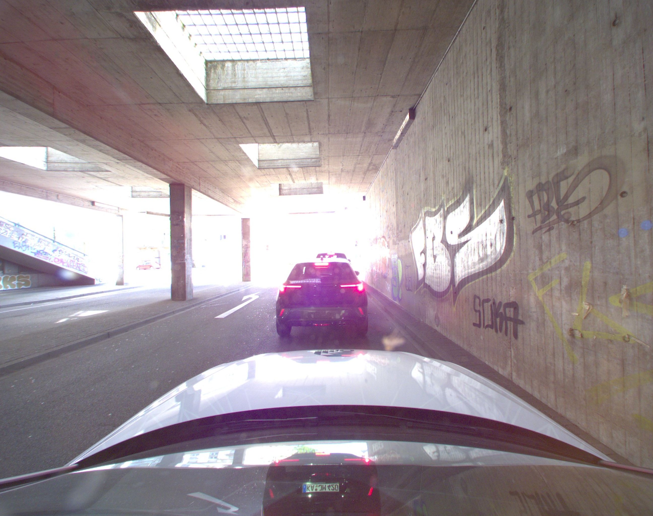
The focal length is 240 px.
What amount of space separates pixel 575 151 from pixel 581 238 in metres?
0.72

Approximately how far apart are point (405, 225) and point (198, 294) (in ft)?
27.6

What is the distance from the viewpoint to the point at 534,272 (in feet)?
8.09

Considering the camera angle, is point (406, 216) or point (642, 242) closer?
point (642, 242)

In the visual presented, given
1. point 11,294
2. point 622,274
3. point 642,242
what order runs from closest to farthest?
point 642,242
point 622,274
point 11,294

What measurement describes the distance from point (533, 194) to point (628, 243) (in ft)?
3.00

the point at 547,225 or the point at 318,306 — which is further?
the point at 318,306

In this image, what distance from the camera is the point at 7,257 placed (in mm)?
12415

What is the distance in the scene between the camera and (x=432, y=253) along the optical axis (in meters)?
4.83

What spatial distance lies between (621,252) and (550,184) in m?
0.83

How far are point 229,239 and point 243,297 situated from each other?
41852 mm

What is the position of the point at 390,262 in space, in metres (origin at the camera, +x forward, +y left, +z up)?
(8.24, -2.02, -0.21)

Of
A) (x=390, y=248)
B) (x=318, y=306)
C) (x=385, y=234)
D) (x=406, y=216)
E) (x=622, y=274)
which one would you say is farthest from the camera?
(x=385, y=234)

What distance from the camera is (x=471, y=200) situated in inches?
137

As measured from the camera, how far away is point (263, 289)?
12.2 metres

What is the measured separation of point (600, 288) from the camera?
6.08 feet

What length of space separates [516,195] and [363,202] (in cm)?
1190

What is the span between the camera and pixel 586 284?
1.97 meters

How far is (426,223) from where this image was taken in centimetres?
510

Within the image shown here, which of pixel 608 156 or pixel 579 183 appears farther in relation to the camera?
pixel 579 183

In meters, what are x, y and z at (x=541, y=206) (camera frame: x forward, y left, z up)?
(2.37, -2.04, 0.48)

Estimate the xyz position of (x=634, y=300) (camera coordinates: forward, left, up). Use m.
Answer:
(1.66, -2.06, -0.29)

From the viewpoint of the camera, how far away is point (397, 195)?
23.8 feet
